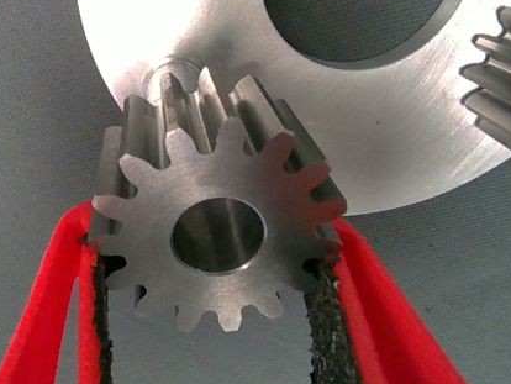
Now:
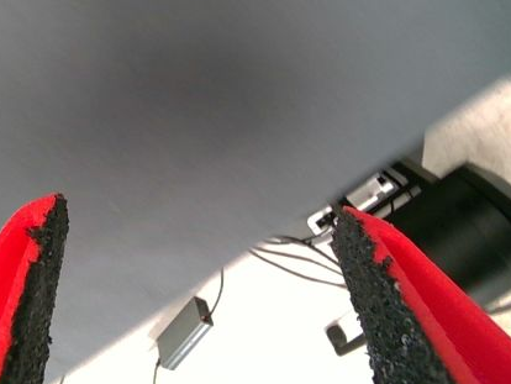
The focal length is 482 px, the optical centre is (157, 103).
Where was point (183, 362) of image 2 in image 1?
out of view
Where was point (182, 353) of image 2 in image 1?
out of view
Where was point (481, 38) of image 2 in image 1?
out of view
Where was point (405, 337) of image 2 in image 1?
on the gripper
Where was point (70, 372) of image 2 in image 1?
out of view
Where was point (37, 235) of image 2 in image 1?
on the gripper
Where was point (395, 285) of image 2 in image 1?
on the gripper
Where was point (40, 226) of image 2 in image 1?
on the gripper
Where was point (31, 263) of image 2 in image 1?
on the gripper
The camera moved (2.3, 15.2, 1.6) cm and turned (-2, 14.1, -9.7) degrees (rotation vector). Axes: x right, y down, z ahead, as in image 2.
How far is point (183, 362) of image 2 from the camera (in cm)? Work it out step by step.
In image 1: out of view, so can't triangulate
Depth ≈ 149.6 cm
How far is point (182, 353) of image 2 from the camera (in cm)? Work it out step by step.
In image 1: out of view, so can't triangulate
Depth ≈ 141.1 cm
